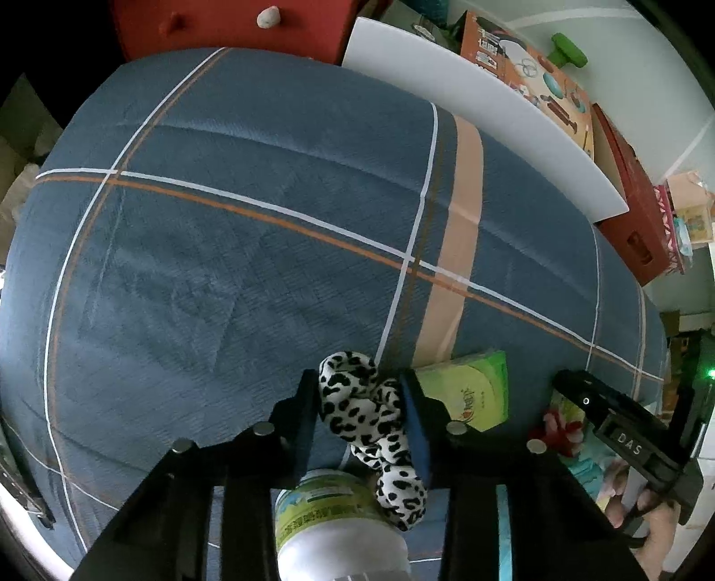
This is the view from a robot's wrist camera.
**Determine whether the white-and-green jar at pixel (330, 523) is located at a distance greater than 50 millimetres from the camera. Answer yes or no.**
yes

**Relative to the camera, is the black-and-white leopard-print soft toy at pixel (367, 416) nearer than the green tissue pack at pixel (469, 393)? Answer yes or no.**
yes

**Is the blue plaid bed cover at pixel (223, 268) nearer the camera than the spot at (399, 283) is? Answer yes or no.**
yes

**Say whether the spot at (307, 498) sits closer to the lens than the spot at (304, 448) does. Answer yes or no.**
no

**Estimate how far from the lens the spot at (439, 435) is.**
74 millimetres

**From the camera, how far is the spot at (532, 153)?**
221 millimetres

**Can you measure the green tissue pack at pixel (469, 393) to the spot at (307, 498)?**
100 millimetres

